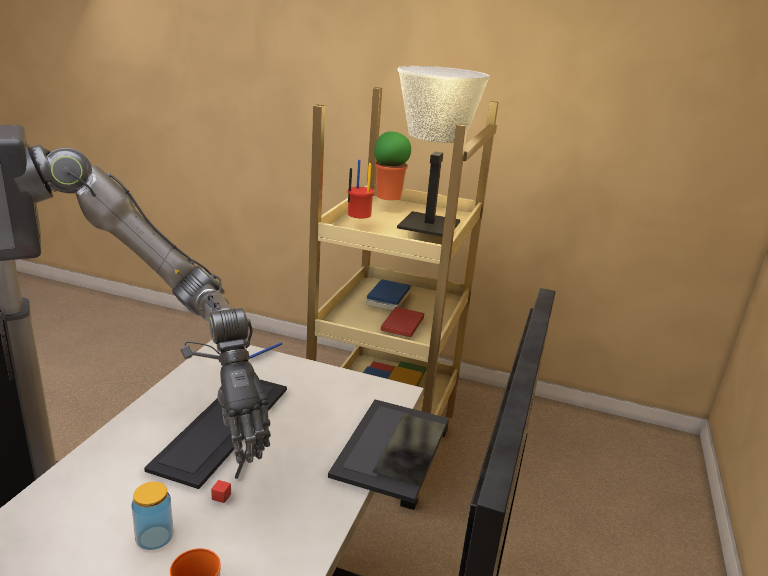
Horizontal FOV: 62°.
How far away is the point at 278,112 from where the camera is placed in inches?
126.11

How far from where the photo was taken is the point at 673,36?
2.535 meters

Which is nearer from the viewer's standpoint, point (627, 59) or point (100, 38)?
point (627, 59)

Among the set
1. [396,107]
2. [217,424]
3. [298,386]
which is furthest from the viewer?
[396,107]

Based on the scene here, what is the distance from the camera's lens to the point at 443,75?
1.873 m

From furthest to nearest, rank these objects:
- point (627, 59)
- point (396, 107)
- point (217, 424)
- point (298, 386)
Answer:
point (396, 107) > point (627, 59) > point (298, 386) > point (217, 424)

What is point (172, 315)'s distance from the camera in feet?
12.523

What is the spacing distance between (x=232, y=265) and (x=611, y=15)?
229.7cm

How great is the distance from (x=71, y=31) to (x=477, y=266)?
2494 millimetres

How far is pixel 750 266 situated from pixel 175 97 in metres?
2.897

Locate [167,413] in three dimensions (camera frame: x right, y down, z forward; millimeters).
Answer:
(-585, 339, 1724)

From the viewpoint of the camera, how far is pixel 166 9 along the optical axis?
10.464 feet

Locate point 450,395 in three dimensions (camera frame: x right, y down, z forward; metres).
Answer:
(0.303, 0.489, 2.903)

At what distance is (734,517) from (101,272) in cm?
360.8

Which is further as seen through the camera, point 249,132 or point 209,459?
point 249,132

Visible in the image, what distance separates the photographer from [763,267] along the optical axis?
2.720 metres

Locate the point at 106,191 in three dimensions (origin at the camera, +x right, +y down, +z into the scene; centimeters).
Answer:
(-68.2, -23.7, 156.9)

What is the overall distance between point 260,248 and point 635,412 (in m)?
2.141

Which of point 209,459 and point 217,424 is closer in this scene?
point 209,459

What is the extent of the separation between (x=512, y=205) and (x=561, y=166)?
28.4 cm

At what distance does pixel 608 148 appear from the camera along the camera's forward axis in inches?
109.00

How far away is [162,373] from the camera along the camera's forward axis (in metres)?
3.249

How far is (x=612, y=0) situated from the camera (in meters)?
2.556
